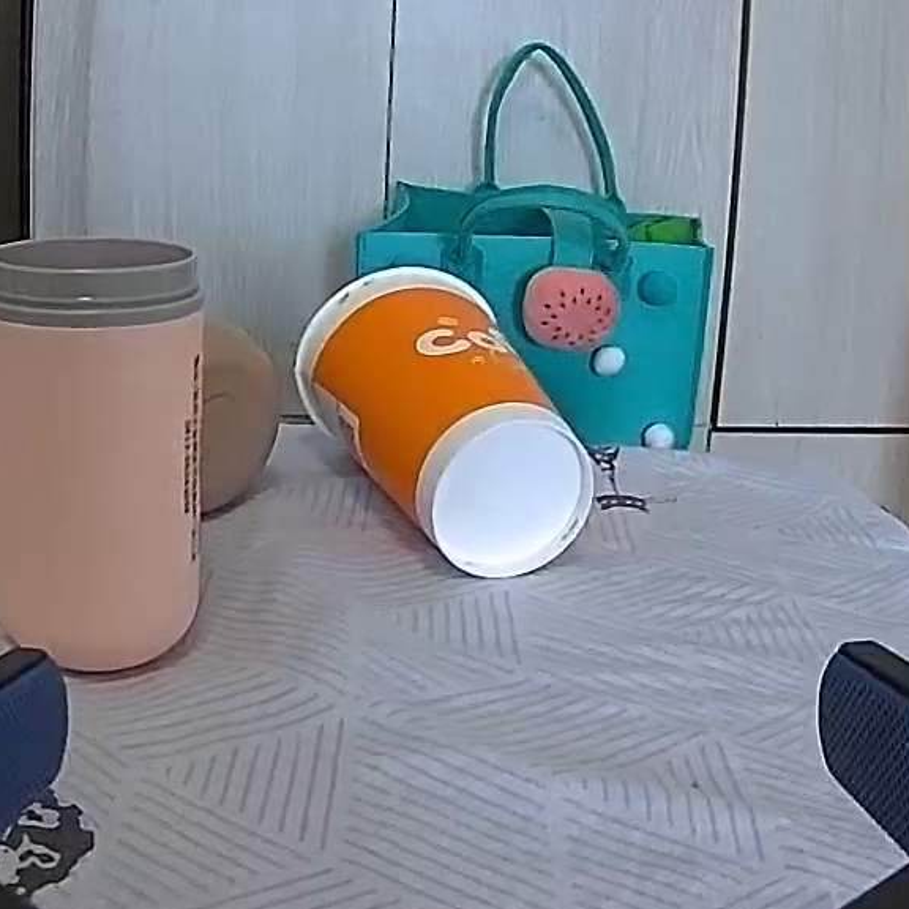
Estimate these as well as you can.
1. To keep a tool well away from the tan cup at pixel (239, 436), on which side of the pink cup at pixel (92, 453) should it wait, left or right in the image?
Left.
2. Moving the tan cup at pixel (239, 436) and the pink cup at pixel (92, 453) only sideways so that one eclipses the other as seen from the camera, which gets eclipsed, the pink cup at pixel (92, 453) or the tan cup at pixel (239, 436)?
The tan cup.
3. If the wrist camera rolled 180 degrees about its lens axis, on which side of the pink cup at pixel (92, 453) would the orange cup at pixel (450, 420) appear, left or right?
Left.
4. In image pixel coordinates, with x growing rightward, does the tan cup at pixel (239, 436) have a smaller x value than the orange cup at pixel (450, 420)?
Yes.
